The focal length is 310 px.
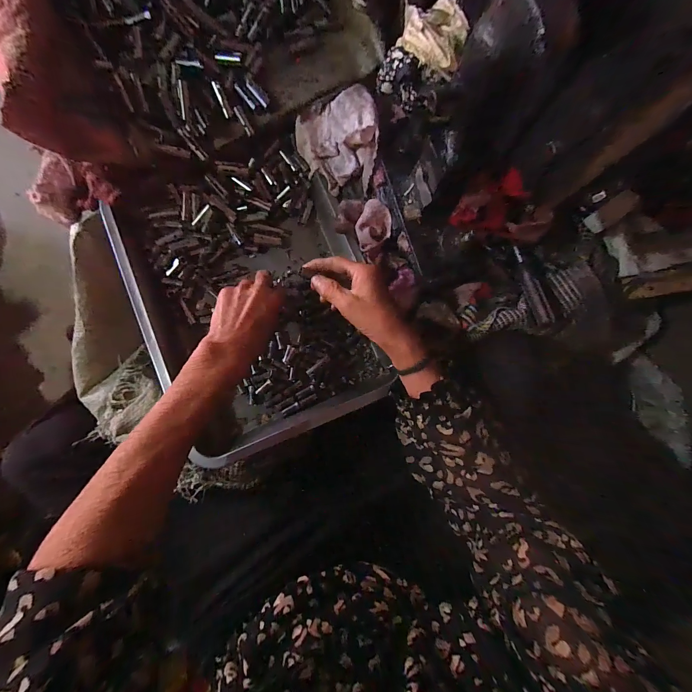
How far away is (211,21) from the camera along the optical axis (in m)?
0.363

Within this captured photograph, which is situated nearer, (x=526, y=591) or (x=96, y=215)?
(x=526, y=591)

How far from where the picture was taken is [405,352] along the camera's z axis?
0.309m

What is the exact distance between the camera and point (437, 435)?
1.073 ft

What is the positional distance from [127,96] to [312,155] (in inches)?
8.28

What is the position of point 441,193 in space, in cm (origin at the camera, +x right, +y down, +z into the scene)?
(11.1, -17.6, 35.8)

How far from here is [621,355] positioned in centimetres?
55.8

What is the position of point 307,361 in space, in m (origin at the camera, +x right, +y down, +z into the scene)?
(-0.052, 0.021, 0.416)

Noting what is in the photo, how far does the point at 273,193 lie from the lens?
0.428m

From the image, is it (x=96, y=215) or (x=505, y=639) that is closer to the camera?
(x=505, y=639)

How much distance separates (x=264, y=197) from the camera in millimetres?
425

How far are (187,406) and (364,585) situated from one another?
0.966 ft

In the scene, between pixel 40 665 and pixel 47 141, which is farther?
pixel 47 141

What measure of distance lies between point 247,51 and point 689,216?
0.576 m

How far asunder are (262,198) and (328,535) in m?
0.470

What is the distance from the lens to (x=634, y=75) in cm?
14.9

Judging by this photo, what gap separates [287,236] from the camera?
1.455 feet

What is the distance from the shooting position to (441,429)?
12.69 inches

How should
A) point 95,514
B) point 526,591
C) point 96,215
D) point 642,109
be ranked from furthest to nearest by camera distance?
point 96,215 → point 526,591 → point 95,514 → point 642,109

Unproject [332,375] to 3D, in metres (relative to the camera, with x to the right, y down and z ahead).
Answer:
(-0.018, 0.039, 0.417)

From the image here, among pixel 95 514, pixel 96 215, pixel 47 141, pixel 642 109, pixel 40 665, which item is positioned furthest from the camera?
pixel 96 215

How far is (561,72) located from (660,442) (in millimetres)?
892

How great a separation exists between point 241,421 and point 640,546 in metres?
0.588
